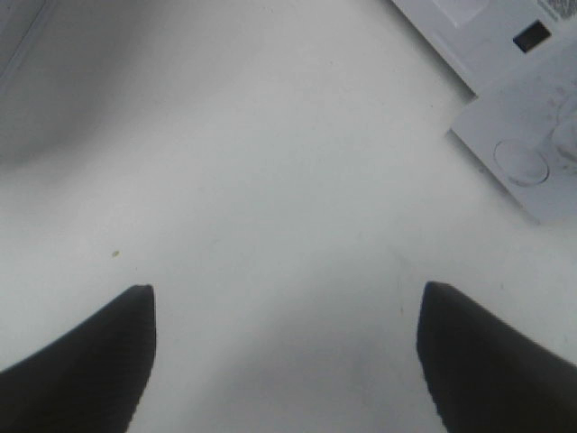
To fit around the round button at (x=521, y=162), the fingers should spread 35 millimetres.
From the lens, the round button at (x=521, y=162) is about 286 millimetres away.
